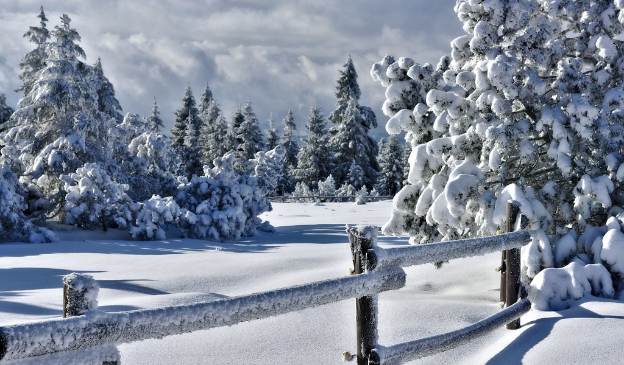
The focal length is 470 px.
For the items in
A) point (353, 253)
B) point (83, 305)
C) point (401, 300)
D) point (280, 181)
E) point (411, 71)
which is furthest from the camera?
point (280, 181)

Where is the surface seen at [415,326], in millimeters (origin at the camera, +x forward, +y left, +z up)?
(4547, -1004, -1392)

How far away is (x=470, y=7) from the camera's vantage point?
6.28m

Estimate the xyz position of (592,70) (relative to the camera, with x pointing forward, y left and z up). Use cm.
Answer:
(695, -414, 166)

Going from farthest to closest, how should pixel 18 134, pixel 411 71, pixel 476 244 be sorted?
pixel 18 134, pixel 411 71, pixel 476 244

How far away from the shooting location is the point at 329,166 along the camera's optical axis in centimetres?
4522

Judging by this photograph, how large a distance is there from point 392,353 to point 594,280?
3.09 m

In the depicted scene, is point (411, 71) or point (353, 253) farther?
point (411, 71)

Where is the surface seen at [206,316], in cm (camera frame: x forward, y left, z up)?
(205, 46, -58)

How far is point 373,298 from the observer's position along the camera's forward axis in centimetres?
280

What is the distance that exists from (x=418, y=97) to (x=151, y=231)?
7982mm

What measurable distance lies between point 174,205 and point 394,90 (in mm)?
7509

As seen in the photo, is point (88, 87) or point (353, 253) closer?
point (353, 253)

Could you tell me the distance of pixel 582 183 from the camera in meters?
5.56

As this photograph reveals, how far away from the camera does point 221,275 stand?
7410mm

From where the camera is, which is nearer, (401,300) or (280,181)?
(401,300)

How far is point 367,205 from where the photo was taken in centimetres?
2491

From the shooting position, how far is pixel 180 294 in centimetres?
558

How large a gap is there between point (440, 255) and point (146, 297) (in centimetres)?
378

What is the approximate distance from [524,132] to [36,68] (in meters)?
30.8

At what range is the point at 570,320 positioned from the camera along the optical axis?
412cm

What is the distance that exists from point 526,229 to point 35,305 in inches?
220

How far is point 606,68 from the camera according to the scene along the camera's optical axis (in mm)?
6730
